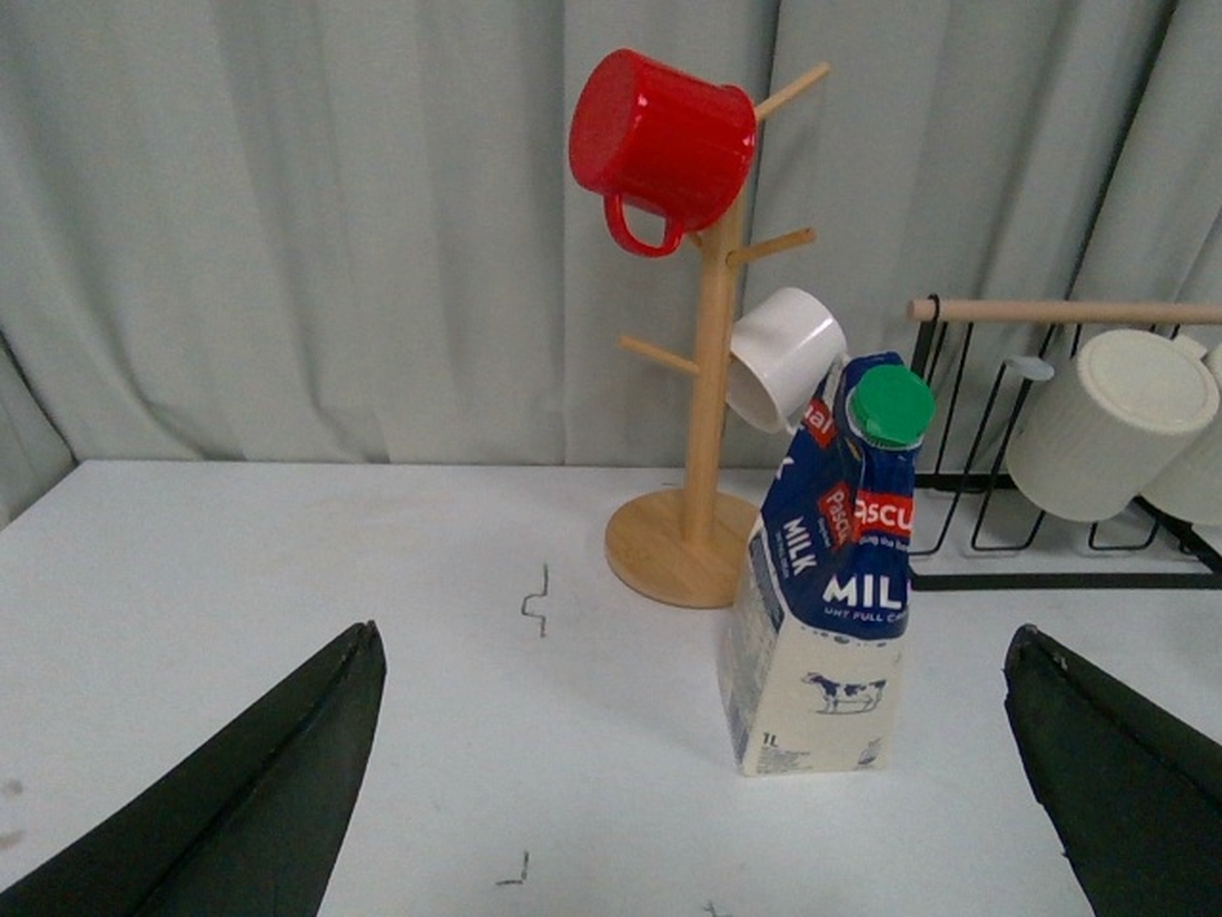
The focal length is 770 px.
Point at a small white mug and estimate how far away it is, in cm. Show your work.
Position in the image: (787, 342)
Endpoints: (736, 412), (816, 300)
Size in pixels = sqrt((816 - 736)^2 + (412 - 300)^2) = 138 px
Physical size ≈ 8.5 cm
Depth = focal length * physical size / size in pixels = 770 * 8.5 / 138 = 47.4 cm
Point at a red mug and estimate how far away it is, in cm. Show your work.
Position in the image: (659, 138)
Endpoints: (624, 248), (685, 73)
Size in pixels = sqrt((685 - 624)^2 + (248 - 73)^2) = 185 px
Physical size ≈ 8.3 cm
Depth = focal length * physical size / size in pixels = 770 * 8.3 / 185 = 34.5 cm
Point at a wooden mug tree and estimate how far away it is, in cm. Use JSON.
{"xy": [676, 543], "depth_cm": 51.6}
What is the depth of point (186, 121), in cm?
44.8
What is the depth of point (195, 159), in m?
0.460
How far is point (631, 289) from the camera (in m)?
0.511
